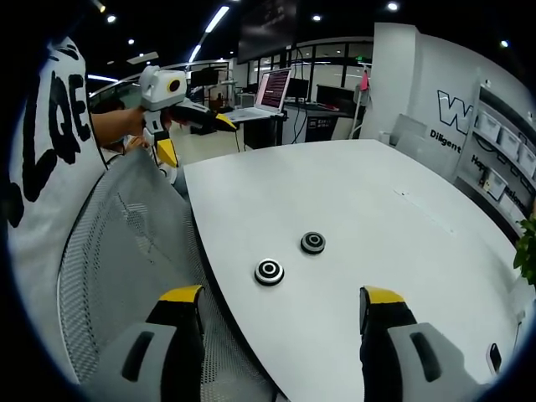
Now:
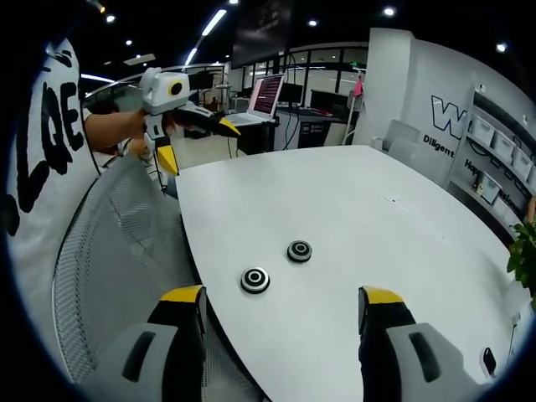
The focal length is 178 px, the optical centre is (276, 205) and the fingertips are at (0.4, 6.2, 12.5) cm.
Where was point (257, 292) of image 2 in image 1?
[271, 284]
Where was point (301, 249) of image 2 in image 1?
[314, 240]
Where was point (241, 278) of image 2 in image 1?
[255, 270]
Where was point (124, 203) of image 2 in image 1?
[130, 196]
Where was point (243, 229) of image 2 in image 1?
[254, 221]
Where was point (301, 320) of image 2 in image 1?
[315, 313]
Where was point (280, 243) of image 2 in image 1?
[292, 235]
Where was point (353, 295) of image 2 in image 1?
[356, 294]
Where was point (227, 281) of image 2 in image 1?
[240, 273]
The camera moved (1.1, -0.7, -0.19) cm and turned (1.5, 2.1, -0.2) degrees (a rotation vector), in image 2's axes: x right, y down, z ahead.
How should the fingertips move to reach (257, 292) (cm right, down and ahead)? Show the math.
Match in image 1: (271, 284)
Lens distortion: small
Corrected for the turn = (271, 284) rotated by (-1.5, -2.1, 0.2) degrees = (264, 290)
Shift in x = 264 - 257 = 7 px, too small to triangulate
Depth ~ 24.2 cm
Right of the camera ~ -2.8 cm
Down from the camera ~ 12.9 cm
From the fingertips = (right, down, depth) - fingertips = (-2.8, 12.9, 24.2) - (0.4, 6.2, 12.5) = (-3.2, 6.7, 11.7) cm
Would closing now pinch that exact spot? no
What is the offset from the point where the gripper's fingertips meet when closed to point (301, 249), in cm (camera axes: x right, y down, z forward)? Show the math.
Match in image 1: (314, 240)
Lens distortion: small
Corrected for the turn = (314, 240) rotated by (-1.5, -2.1, 0.2) degrees = (307, 245)
Shift in x = 307 - 301 = 6 px, too small to triangulate
Depth ~ 30.4 cm
Right of the camera ~ 4.4 cm
Down from the camera ~ 7.6 cm
From the fingertips = (right, down, depth) - fingertips = (4.4, 7.6, 30.4) - (0.4, 6.2, 12.5) = (4.0, 1.4, 17.9) cm
Would closing now pinch that exact spot? no
